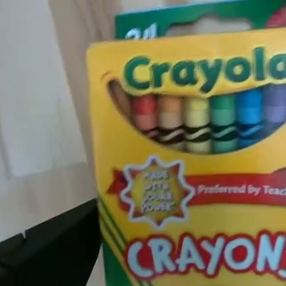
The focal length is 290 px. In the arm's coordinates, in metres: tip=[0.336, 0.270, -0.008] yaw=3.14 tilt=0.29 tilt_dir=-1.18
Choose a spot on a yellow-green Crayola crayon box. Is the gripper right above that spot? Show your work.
Yellow-green Crayola crayon box: pixel (216, 169)
Going straight down, the gripper lands at: (212, 210)
Gap right in the picture ≈ 0.002 m
Gap up in the picture ≈ 0.019 m
Picture right, in the arm's axes = (cos(yaw), sin(yaw)) = (cos(3.14), sin(3.14)) = (-1.000, 0.002)
Picture up, in the arm's axes = (-sin(yaw), cos(yaw)) = (-0.002, -1.000)
Move = gap right · picture right + gap up · picture up = 0.002 · (-1.000, 0.002) + 0.019 · (-0.002, -1.000) = (-0.002, -0.019) m
Target = tip + move = (0.336, 0.270) + (-0.002, -0.019) = (0.334, 0.251) m
Length of the move = √((-0.002)² + (-0.019)²) = 0.019 m
Lined up (within 0.02 m)? 0.019 < 0.02, so yes
